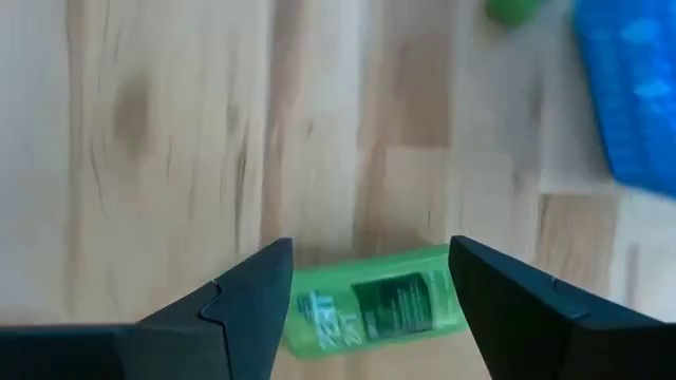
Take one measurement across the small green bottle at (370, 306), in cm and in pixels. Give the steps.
Real size ≈ 3.4 cm
Edges: (362, 260), (378, 346)
Size in the image = √((378 − 362)² + (346 − 260)²) = 87 px
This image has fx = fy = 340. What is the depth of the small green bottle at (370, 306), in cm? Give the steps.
Depth = focal length × real size / size in the image = 340 × 3.4 / 87 = 13.3 cm
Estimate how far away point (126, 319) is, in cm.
16.2
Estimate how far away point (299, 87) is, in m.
0.160
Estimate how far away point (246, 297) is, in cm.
6.7
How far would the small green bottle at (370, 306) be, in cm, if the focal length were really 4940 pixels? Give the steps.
Depth = focal length × real size / size in the image = 4940 × 3.4 / 87 = 193.1 cm
